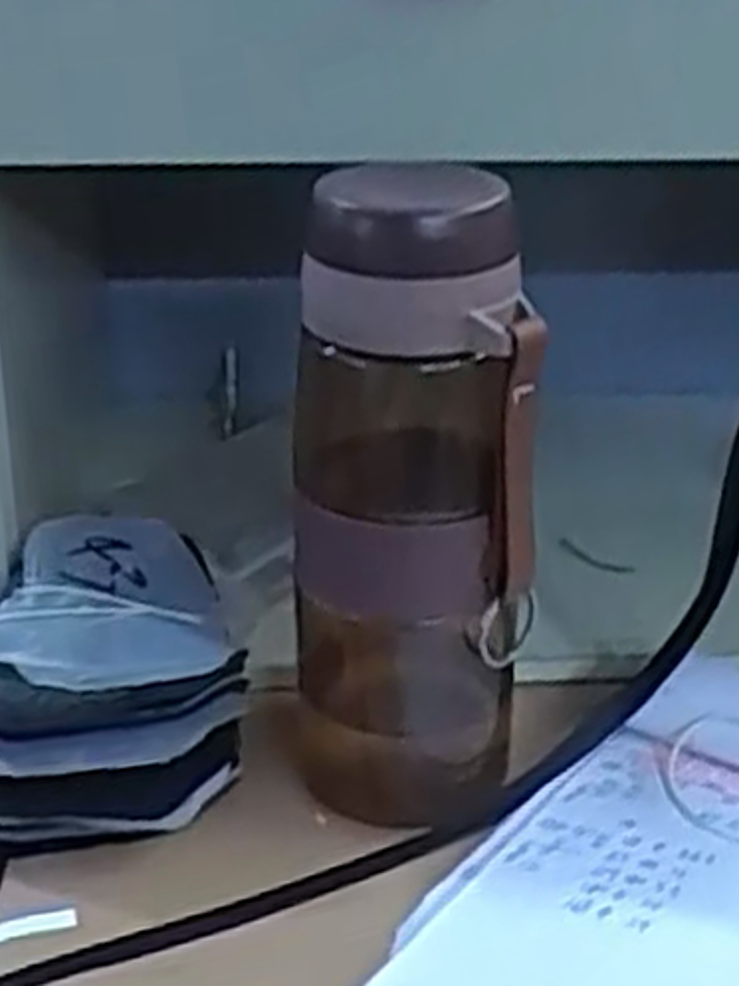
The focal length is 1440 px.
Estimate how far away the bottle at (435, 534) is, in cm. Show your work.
Edge pixels: (430, 163), (397, 826)
True size ≈ 22.5 cm
Size in the image = √((430 − 397)² + (826 − 163)²) = 664 px
Distance from the camera = focal length × true size ÷ size in the image = 1440 × 22.5 ÷ 664 = 48.8 cm
